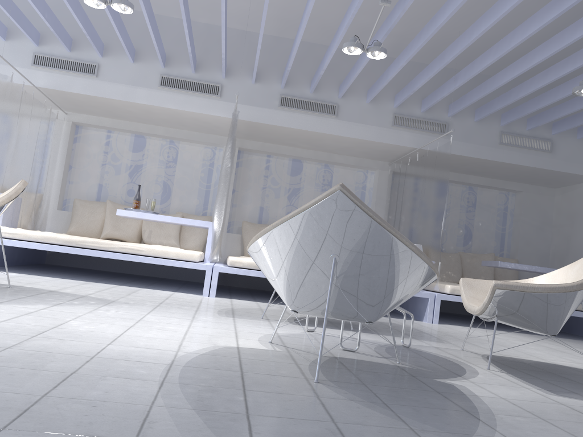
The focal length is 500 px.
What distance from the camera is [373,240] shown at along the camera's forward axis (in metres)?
2.00

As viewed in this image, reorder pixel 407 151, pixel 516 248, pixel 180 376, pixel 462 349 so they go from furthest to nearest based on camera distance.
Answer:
pixel 516 248 > pixel 407 151 > pixel 462 349 > pixel 180 376

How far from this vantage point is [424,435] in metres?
1.40

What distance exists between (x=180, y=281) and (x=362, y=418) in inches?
201

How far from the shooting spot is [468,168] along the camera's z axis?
6.89 m

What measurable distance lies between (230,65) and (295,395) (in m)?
4.97

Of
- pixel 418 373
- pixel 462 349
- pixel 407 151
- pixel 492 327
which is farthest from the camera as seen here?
pixel 407 151

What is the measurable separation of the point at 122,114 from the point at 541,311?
5.40 m

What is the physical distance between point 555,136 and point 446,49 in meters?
2.60

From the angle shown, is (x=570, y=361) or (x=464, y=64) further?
(x=464, y=64)

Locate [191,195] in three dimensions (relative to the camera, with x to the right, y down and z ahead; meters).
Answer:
(-1.38, -0.32, 6.97)

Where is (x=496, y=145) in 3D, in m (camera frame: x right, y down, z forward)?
(2.56, -0.91, 6.32)

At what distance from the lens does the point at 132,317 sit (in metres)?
2.85

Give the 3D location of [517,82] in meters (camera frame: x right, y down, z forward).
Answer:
(2.87, -1.73, 6.42)

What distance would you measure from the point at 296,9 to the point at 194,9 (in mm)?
1187

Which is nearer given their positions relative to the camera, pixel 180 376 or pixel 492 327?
pixel 180 376

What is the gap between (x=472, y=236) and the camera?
7472mm

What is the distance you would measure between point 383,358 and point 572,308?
3.40 ft

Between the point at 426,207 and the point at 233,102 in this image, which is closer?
the point at 426,207

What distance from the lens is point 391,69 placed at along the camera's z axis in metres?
5.22

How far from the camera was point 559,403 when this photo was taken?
2.04 m

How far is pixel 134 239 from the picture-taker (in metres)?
6.50

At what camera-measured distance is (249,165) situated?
7.11m
